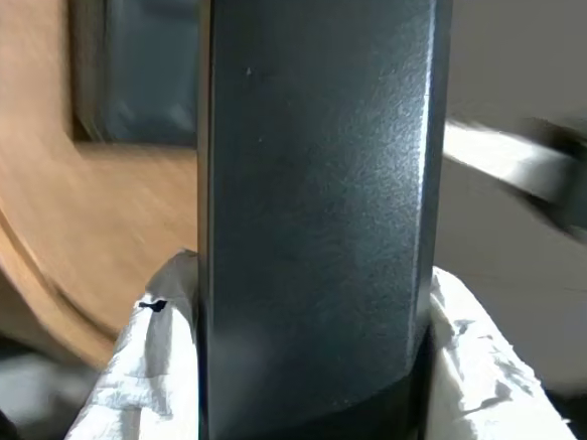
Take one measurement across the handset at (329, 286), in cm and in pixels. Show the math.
True span ~ 4.0 cm
Opposite edges: (203, 280), (427, 291)
Span in the image = sqrt((427 - 203)**2 + (291 - 280)**2) = 224 px
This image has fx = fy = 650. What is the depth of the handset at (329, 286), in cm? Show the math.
Distance = focal length * true span / span in the image = 650 * 4.0 / 224 = 11.6 cm
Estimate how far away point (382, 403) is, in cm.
12.0
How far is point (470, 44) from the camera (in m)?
0.925
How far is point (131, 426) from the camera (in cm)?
9.3
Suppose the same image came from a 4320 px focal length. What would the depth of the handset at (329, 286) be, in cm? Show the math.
Distance = focal length * true span / span in the image = 4320 * 4.0 / 224 = 77.1 cm
